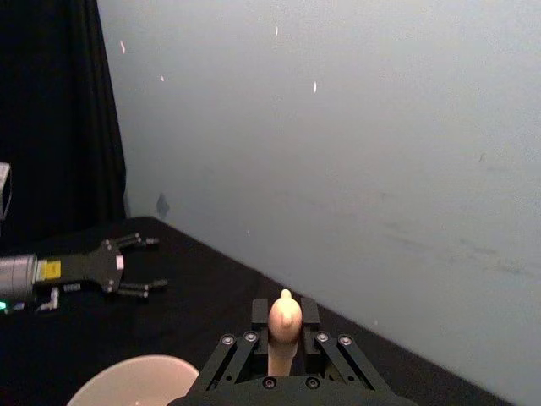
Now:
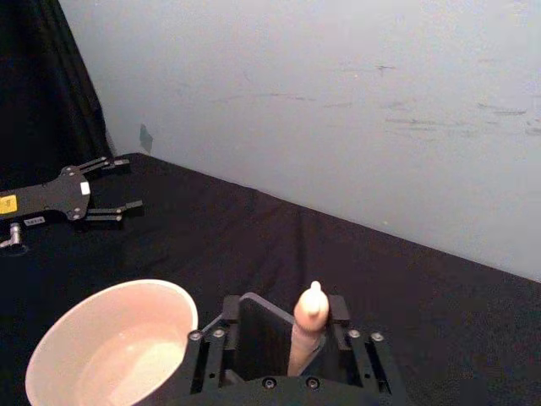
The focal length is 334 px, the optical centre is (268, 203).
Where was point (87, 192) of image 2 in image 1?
[121, 266]
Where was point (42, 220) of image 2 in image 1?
[78, 287]
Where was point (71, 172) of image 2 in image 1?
[109, 245]
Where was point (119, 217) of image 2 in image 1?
[146, 294]
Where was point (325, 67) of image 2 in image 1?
[336, 183]
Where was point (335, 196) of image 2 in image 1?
[332, 291]
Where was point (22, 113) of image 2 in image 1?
[54, 168]
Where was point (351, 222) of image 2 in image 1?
[345, 317]
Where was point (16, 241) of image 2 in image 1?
[55, 305]
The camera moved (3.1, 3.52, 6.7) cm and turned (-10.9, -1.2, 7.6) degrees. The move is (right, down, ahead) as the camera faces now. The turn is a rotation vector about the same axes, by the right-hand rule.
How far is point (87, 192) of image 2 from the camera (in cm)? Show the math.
Same point in image 1: (121, 266)
Lens distortion: small
Corrected for the turn = (121, 266) rotated by (10.9, 1.2, -7.6) degrees = (138, 219)
Parallax in x = 138 - 87 = 51 px
Pixels from centre = 138 - 268 = -130 px
Depth = (focal length * move right - pixels from centre * move ahead) / parallax = (334 * 3.1 - (-130) * 6.7) / 51 = (1035.4 - (-871)) / 51 = 1906.4 / 51 = 37.4 cm
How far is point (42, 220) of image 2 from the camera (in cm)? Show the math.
Same point in image 1: (78, 287)
Lens distortion: small
Corrected for the turn = (78, 287) rotated by (10.9, 1.2, -7.6) degrees = (102, 244)
Parallax in x = 102 - 42 = 60 px
Pixels from centre = 102 - 268 = -166 px
Depth = (focal length * move right - pixels from centre * move ahead) / parallax = (334 * 3.1 - (-166) * 6.7) / 60 = (1035.4 - (-1112.2)) / 60 = 2147.6 / 60 = 35.8 cm
